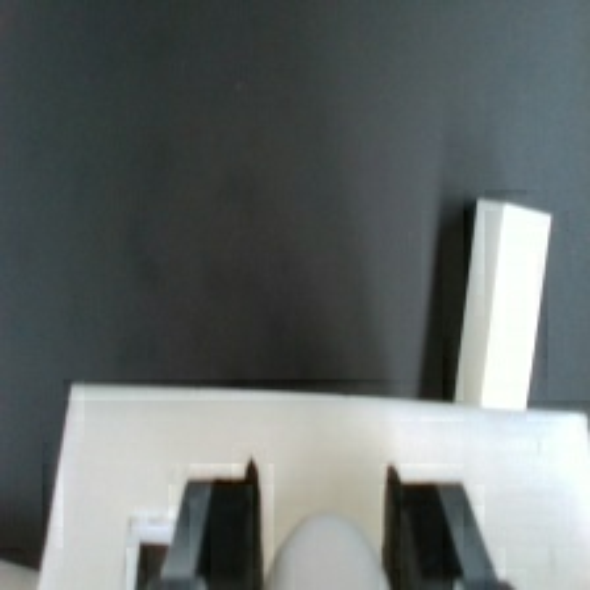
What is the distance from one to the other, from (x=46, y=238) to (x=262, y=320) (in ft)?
0.375

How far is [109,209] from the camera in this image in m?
0.215

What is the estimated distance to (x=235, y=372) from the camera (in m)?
0.221

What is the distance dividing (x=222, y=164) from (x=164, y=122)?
1.22 inches

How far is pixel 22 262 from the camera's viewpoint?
218 millimetres

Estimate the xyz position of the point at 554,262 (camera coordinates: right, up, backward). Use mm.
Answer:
(129, 8, -212)

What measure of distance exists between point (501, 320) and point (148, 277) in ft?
0.563

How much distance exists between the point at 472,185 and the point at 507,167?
0.017m

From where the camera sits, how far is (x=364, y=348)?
0.716 feet

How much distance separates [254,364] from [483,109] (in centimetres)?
13.7

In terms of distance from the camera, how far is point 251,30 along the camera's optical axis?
205mm

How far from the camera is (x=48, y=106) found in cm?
21.0

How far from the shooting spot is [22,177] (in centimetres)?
21.4

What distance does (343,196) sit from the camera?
8.33 inches

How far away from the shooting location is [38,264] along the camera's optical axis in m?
0.218

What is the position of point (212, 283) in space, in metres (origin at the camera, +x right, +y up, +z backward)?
(-0.046, 0.002, -0.217)

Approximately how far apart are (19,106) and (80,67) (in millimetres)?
34

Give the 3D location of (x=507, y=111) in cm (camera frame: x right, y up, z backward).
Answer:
(10.2, 4.9, -20.6)
